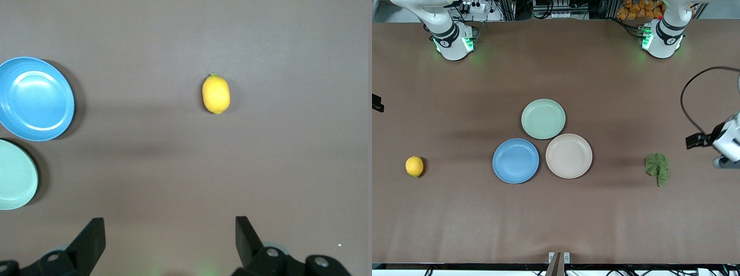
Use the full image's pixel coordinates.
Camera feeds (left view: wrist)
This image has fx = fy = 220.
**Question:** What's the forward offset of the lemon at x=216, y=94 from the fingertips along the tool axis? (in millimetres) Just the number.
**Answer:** 335

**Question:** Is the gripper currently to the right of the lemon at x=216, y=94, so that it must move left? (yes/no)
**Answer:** no

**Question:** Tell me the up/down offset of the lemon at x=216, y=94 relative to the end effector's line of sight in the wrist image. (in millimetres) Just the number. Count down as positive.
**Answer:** -117

